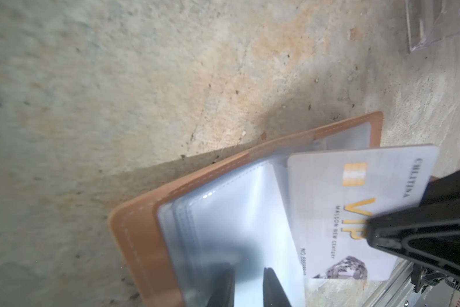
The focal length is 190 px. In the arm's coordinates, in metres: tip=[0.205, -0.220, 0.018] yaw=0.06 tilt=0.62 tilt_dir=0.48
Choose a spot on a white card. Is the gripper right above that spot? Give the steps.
White card: at (356, 210)
Going straight down, the gripper lands at: (234, 265)
Offset right in the image ≈ 0.052 m
Offset up in the image ≈ 0.029 m
Image right, in the arm's axes = (cos(yaw), sin(yaw)) = (cos(0.06), sin(0.06)) = (0.998, 0.060)
Image up, in the arm's axes = (-sin(yaw), cos(yaw)) = (-0.060, 0.998)
Move = offset right × image right + offset up × image up = 0.052 × (0.998, 0.060) + 0.029 × (-0.060, 0.998) = (0.050, 0.032) m
Target = tip + move = (0.205, -0.220) + (0.050, 0.032) = (0.255, -0.188) m
Distance to move = √(0.050² + 0.032²) = 0.059 m
Lined up (within 0.02 m)? 0.059 ≥ 0.02, so no
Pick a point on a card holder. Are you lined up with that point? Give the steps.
Card holder: at (136, 237)
Going straight down, the gripper lands at: (234, 265)
Offset right in the image ≈ -0.042 m
Offset up in the image ≈ 0.029 m
Image right, in the arm's axes = (cos(yaw), sin(yaw)) = (cos(0.06), sin(0.06)) = (0.998, 0.060)
Image up, in the arm's axes = (-sin(yaw), cos(yaw)) = (-0.060, 0.998)
Move = offset right × image right + offset up × image up = -0.042 × (0.998, 0.060) + 0.029 × (-0.060, 0.998) = (-0.044, 0.026) m
Target = tip + move = (0.205, -0.220) + (-0.044, 0.026) = (0.161, -0.194) m
Distance to move = √((-0.044)² + 0.026²) = 0.051 m
Lined up (within 0.02 m)? 0.051 ≥ 0.02, so no
